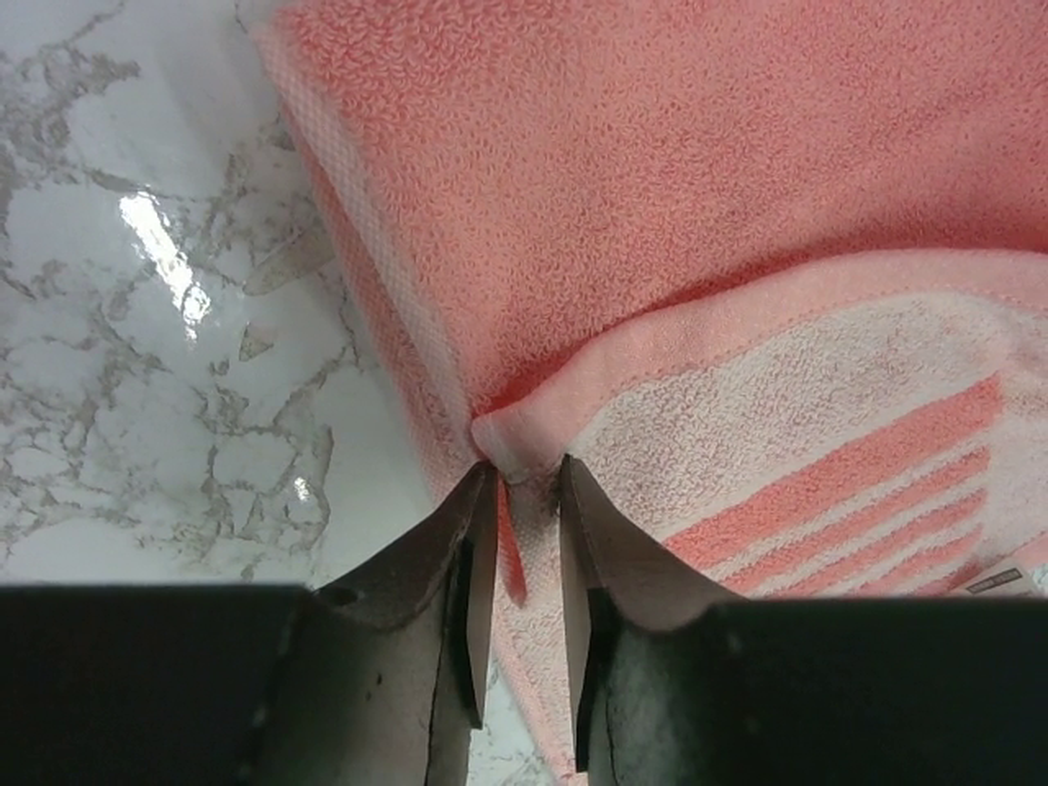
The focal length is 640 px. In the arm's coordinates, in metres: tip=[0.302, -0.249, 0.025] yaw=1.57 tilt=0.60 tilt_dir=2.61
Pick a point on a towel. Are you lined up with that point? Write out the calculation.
Towel: pixel (624, 225)
Going straight down, the gripper lands at: (521, 468)
Gap right in the image ≈ 0.027 m
Gap up in the image ≈ 0.055 m
Image right, in the arm's axes = (cos(yaw), sin(yaw)) = (cos(1.57), sin(1.57)) = (0.001, 1.000)
Image up, in the arm's axes = (-sin(yaw), cos(yaw)) = (-1.000, 0.001)
Move = gap right × image right + gap up × image up = 0.027 × (0.001, 1.000) + 0.055 × (-1.000, 0.001) = (-0.055, 0.027) m
Goal = tip + move = (0.302, -0.249) + (-0.055, 0.027) = (0.247, -0.222) m
Length of the move = √((-0.055)² + 0.027²) = 0.061 m
Lined up (within 0.02 m)? 0.061 ≥ 0.02, so no
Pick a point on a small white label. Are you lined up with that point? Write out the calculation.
Small white label: pixel (1006, 580)
Going straight down, the gripper lands at: (521, 468)
Gap right in the image ≈ 0.199 m
Gap up in the image ≈ -0.088 m
Image right, in the arm's axes = (cos(yaw), sin(yaw)) = (cos(1.57), sin(1.57)) = (0.001, 1.000)
Image up, in the arm's axes = (-sin(yaw), cos(yaw)) = (-1.000, 0.001)
Move = gap right × image right + gap up × image up = 0.199 × (0.001, 1.000) + (-0.088) × (-1.000, 0.001) = (0.088, 0.199) m
Goal = tip + move = (0.302, -0.249) + (0.088, 0.199) = (0.390, -0.050) m
Length of the move = √(0.088² + 0.199²) = 0.218 m
Lined up (within 0.02 m)? 0.218 ≥ 0.02, so no
